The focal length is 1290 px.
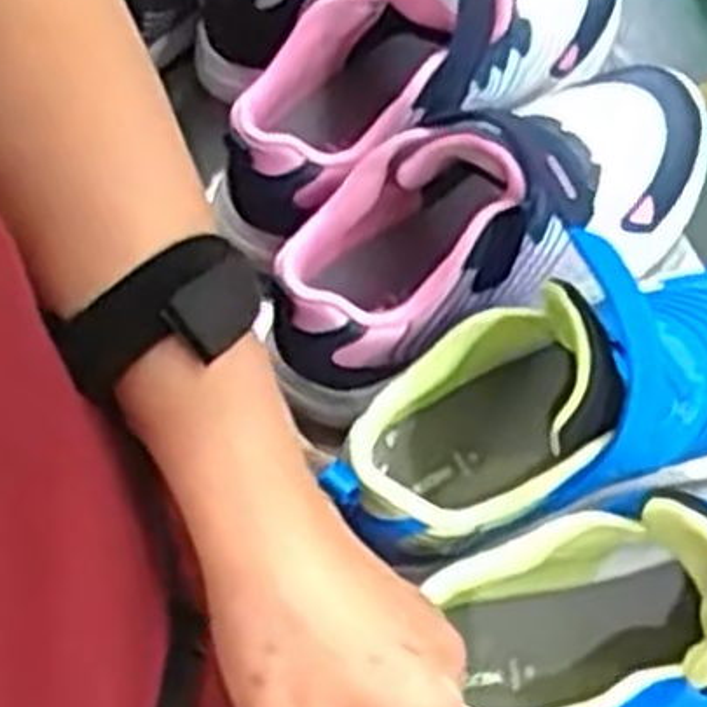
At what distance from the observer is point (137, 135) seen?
384 mm

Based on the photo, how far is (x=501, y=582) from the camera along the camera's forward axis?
19.11 inches

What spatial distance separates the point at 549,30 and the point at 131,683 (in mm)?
373

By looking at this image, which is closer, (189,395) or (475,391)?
(189,395)

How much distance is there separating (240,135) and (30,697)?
0.931 feet

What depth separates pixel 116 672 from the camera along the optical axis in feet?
1.184

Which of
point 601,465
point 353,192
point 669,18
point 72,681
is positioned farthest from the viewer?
point 669,18

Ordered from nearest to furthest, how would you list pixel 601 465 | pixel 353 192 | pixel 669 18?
pixel 601 465 → pixel 353 192 → pixel 669 18

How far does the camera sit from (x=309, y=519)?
378 millimetres

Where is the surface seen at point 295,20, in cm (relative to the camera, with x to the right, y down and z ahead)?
(-2.7, -15.4, 59.0)

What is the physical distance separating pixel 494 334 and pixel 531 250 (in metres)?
0.047

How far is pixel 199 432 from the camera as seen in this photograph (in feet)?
1.213

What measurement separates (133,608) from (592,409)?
0.607ft

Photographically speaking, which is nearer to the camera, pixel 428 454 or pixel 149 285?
pixel 149 285

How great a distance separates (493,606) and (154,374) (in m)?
0.193

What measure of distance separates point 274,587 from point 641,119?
318 millimetres

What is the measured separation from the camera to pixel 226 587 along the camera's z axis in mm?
372

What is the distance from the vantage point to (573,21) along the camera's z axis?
23.75 inches

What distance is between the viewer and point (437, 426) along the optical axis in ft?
1.807

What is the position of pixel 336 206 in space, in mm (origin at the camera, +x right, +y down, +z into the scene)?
(-7, -62, 539)

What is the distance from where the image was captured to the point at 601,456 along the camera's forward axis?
1.556 ft

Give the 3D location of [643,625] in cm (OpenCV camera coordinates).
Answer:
(11.3, 10.6, 50.3)
